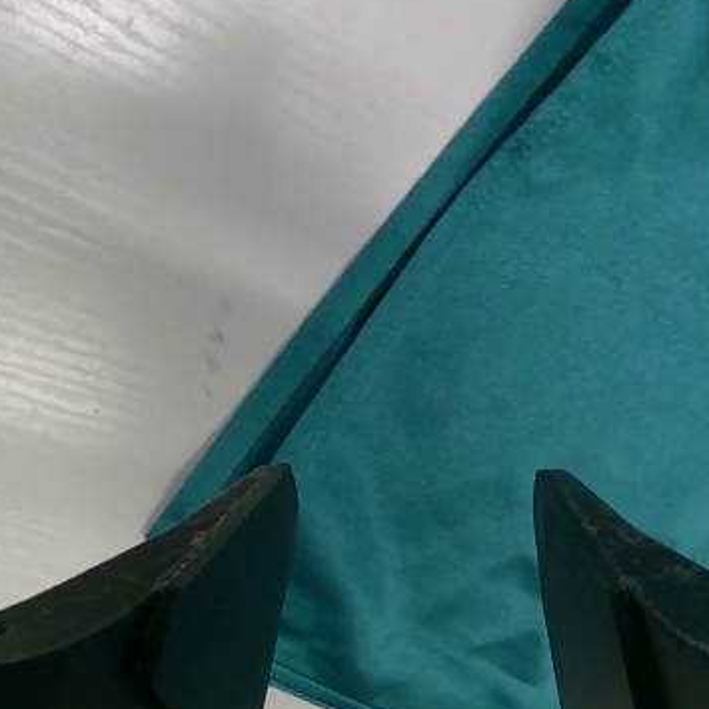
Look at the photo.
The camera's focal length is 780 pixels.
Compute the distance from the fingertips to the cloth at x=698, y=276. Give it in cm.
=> 11.9 cm
